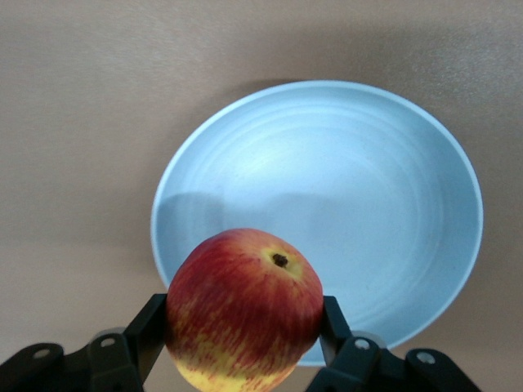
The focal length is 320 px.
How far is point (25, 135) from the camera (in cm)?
19.9
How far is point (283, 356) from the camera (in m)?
0.124
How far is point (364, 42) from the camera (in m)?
0.170
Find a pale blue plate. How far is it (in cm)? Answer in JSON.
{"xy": [343, 197], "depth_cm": 19.9}
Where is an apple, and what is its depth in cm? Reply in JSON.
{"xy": [243, 312], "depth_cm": 12.0}
